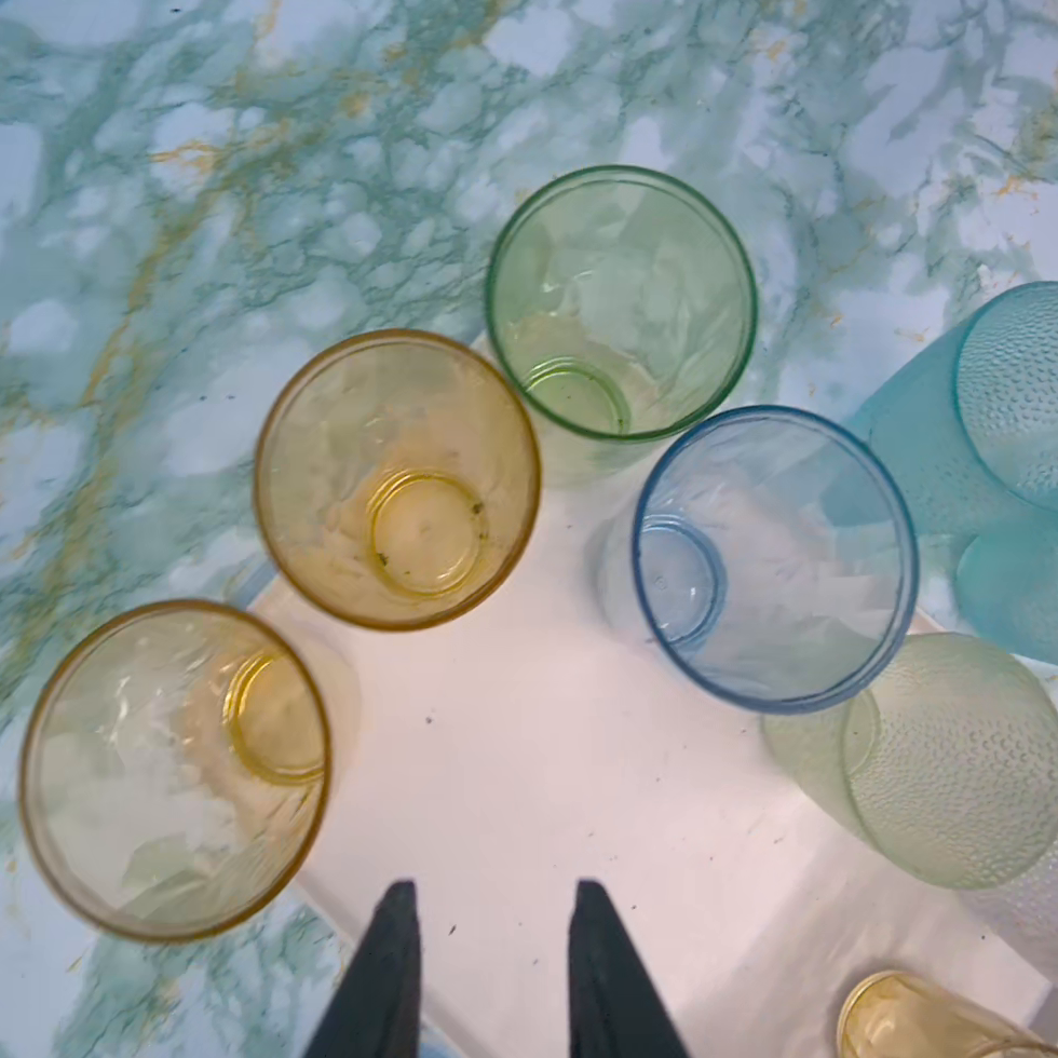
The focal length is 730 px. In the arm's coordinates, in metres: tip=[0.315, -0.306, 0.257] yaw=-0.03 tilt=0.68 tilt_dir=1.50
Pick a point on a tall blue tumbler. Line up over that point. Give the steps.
Tall blue tumbler: pixel (952, 422)
Spot straight below the gripper: (460, 746)
Error right in the image ~ 0.168 m
Error up in the image ~ 0.108 m
Image right, in the arm's axes = (cos(yaw), sin(yaw)) = (cos(-0.03), sin(-0.03)) = (1.000, -0.030)
Image up, in the arm's axes = (-sin(yaw), cos(yaw)) = (0.030, 1.000)
Move = error right * image right + error up * image up = 0.168 * (1.000, -0.030) + 0.108 * (0.030, 1.000) = (0.171, 0.103) m
Goal = tip + move = (0.315, -0.306) + (0.171, 0.103) = (0.486, -0.203) m
Length of the move = sqrt(0.171**2 + 0.103**2) = 0.200 m
Lined up before moving (within 0.02 m)? 0.200 >= 0.02, so no
